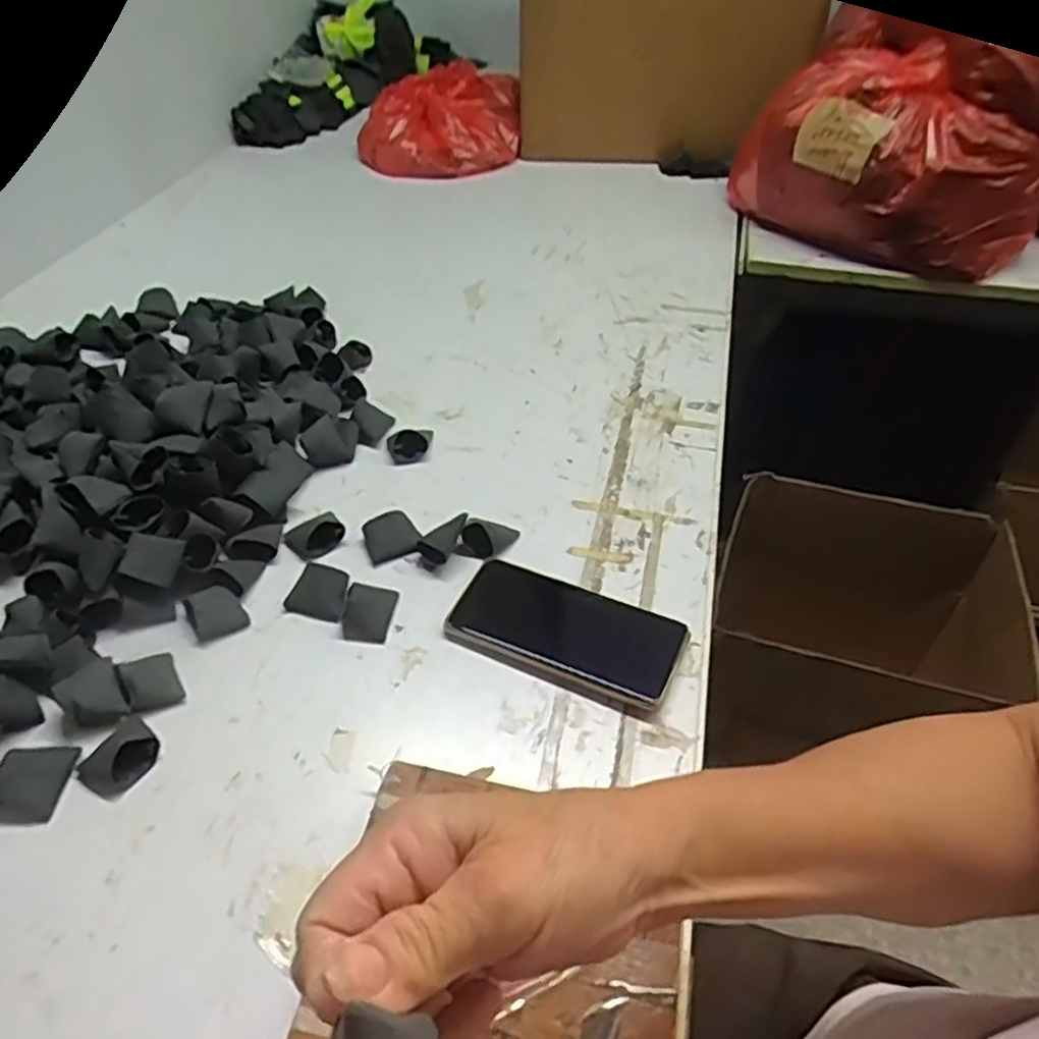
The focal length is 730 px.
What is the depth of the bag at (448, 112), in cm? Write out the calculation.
Edges: (358, 135), (520, 134)
Physical size parallel to the image plane ~ 26.6 cm
Size in the image = sqrt((520 - 358)**2 + (135 - 134)**2) = 162 px
Distance = focal length * physical size / size in the image = 730 * 26.6 / 162 = 119.9 cm
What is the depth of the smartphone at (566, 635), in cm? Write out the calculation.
Edges: (459, 597), (673, 673)
Physical size parallel to the image plane ~ 16.0 cm
Size in the image = sqrt((673 - 459)**2 + (673 - 597)**2) = 227 px
Distance = focal length * physical size / size in the image = 730 * 16.0 / 227 = 51.5 cm
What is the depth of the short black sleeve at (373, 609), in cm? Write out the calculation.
Edges: (375, 586), (362, 642)
Physical size parallel to the image plane ~ 4.2 cm
Size in the image = sqrt((375 - 362)**2 + (642 - 586)**2) = 57 px
Distance = focal length * physical size / size in the image = 730 * 4.2 / 57 = 53.8 cm
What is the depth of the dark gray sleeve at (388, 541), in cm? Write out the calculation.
Edges: (365, 550), (417, 529)
Physical size parallel to the image plane ~ 4.4 cm
Size in the image = sqrt((417 - 365)**2 + (550 - 529)**2) = 56 px
Distance = focal length * physical size / size in the image = 730 * 4.4 / 56 = 57.4 cm
